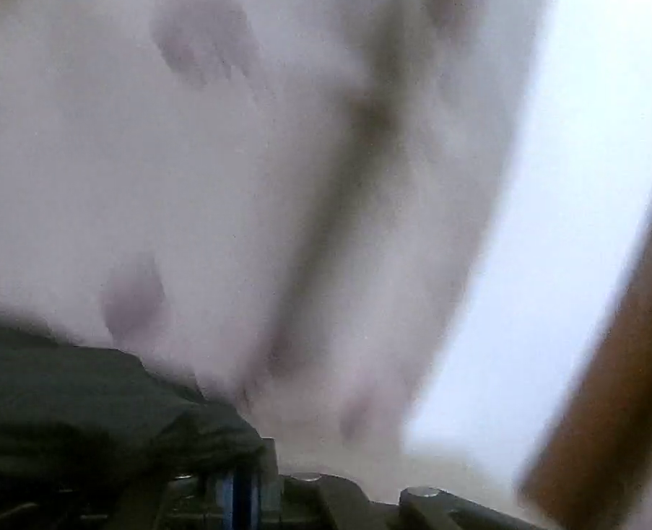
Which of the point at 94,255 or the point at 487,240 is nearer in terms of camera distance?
the point at 94,255

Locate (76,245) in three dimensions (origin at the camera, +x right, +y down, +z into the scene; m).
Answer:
(-0.190, -0.018, 0.380)

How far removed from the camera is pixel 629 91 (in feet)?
2.236

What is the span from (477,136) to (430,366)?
0.284 meters

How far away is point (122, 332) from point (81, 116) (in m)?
0.186

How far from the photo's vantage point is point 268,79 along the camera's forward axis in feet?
1.342

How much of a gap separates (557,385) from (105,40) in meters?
0.849

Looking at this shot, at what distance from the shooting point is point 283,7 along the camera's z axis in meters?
0.392

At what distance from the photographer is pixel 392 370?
0.610 m

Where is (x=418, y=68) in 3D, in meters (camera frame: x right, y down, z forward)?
(0.076, -0.157, 0.403)

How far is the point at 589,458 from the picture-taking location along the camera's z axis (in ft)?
3.550

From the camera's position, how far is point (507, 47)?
507mm

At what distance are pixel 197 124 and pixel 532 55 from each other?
385 millimetres

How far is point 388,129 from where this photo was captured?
42.6cm

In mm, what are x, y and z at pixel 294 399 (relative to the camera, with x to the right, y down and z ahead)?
(-31, 134, 522)

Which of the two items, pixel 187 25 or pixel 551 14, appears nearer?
pixel 187 25

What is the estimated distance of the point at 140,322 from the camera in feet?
1.423

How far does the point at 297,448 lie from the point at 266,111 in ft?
1.040

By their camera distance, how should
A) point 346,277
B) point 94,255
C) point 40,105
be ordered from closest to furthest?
point 40,105
point 94,255
point 346,277

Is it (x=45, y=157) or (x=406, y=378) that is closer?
(x=45, y=157)

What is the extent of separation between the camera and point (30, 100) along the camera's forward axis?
0.319 m

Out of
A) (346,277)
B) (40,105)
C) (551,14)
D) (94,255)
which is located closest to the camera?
(40,105)

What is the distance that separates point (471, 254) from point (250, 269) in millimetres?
267
